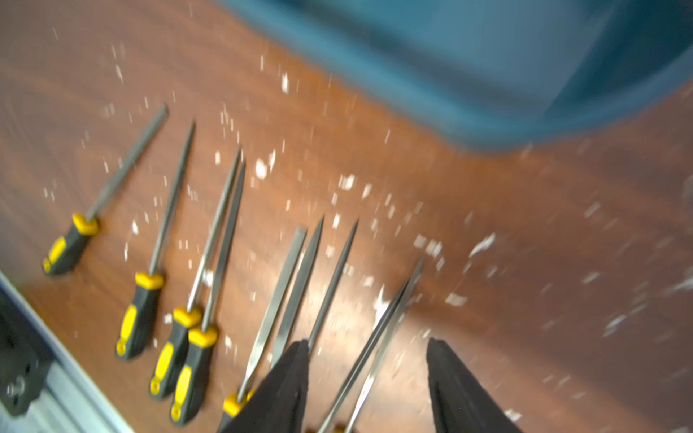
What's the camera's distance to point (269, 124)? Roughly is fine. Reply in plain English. I'd say 17 cm.
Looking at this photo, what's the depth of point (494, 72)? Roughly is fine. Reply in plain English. The depth is 13 cm.
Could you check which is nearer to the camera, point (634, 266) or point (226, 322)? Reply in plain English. Should be point (634, 266).
